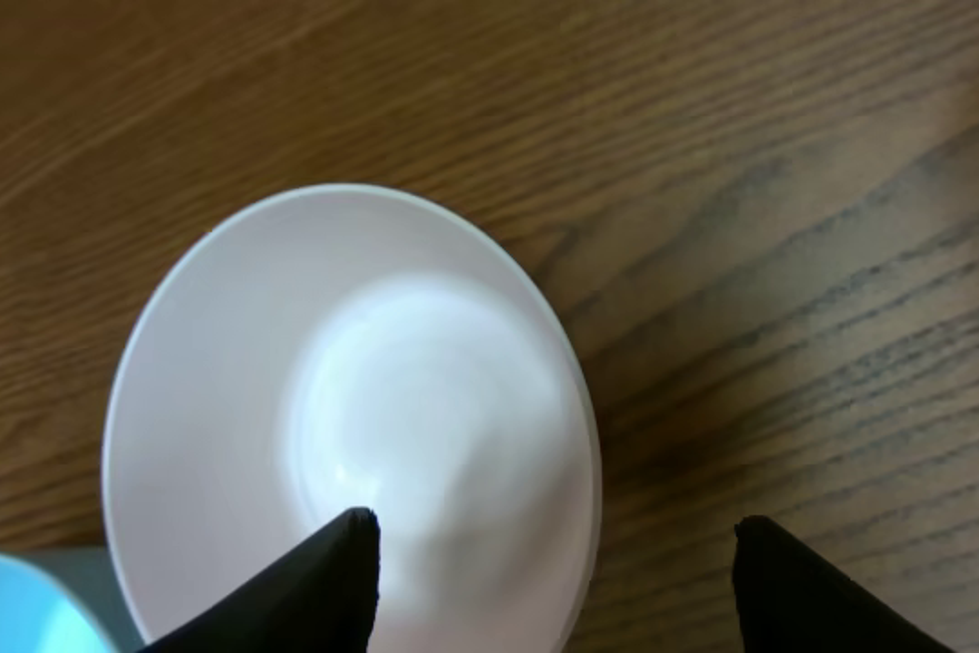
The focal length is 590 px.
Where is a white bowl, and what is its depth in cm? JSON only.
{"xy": [348, 372], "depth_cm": 17.4}
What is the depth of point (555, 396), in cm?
15.8
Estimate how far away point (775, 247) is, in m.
0.15
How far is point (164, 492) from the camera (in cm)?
14.7
